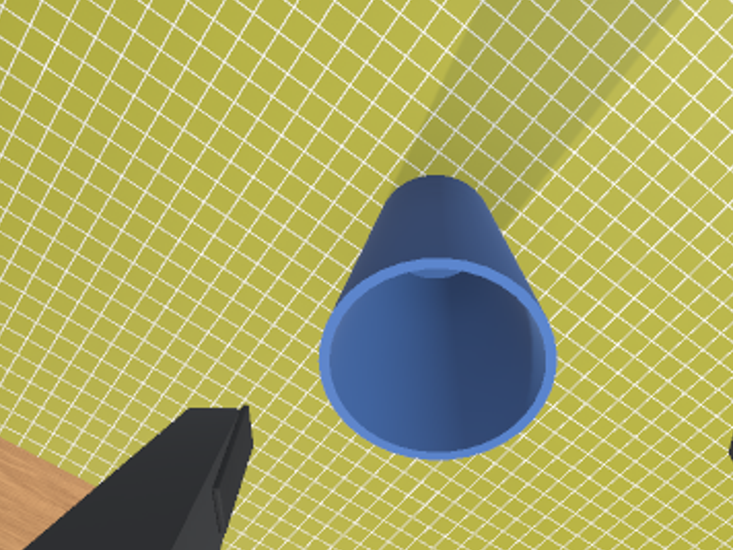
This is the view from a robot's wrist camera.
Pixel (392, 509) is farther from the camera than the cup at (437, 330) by 9.3 centimeters.
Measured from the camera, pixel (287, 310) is 30.9 centimeters away.
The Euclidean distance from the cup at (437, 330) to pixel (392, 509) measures 13.5 centimeters.
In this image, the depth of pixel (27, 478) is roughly 160.5 centimeters.
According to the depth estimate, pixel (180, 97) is 27.3 centimeters from the camera.
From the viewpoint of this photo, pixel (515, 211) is 28.1 centimeters away.
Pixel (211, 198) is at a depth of 29.0 centimeters.
